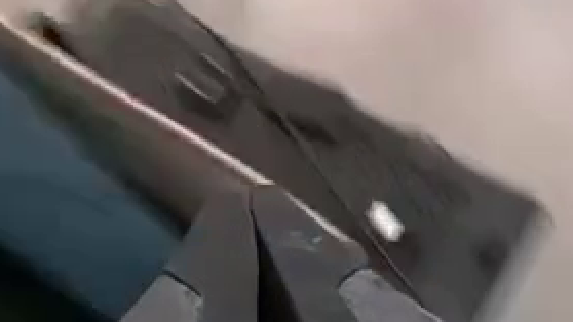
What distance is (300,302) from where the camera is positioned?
0.070m

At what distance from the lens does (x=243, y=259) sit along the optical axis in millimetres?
80

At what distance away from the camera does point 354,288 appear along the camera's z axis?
7.3cm

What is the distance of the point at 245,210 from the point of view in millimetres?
95
